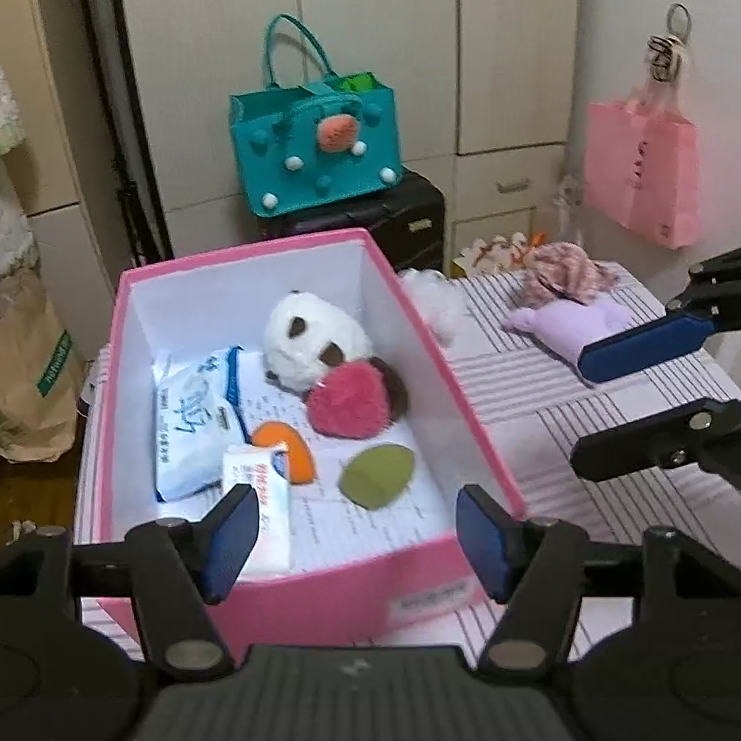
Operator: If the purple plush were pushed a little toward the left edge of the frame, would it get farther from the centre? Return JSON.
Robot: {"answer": "no"}
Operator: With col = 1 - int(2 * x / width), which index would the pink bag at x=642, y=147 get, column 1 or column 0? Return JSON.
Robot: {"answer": "column 0"}
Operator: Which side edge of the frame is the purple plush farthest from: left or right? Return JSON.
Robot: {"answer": "left"}
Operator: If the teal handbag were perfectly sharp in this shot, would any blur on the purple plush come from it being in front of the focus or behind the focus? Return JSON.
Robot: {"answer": "in front of the focus"}
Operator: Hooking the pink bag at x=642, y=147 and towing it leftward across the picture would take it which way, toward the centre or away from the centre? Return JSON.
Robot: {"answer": "toward the centre"}
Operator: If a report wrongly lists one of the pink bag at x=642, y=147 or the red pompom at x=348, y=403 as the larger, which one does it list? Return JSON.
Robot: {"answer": "the red pompom"}
